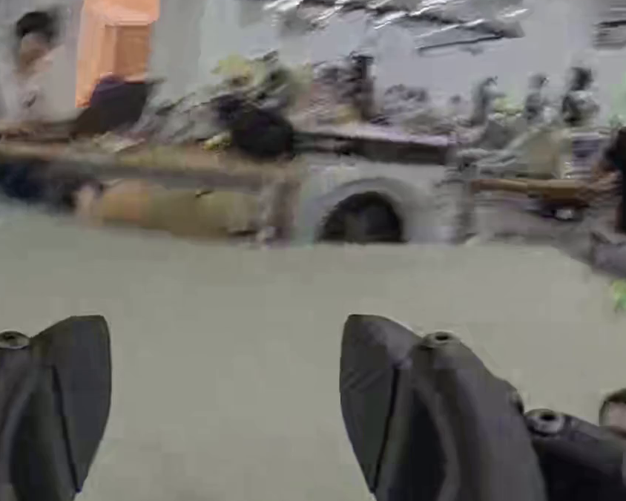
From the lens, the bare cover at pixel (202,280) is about 91.1 centimetres away.
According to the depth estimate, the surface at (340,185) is 147.7 centimetres from the camera.
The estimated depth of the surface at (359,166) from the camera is 146.3 centimetres.
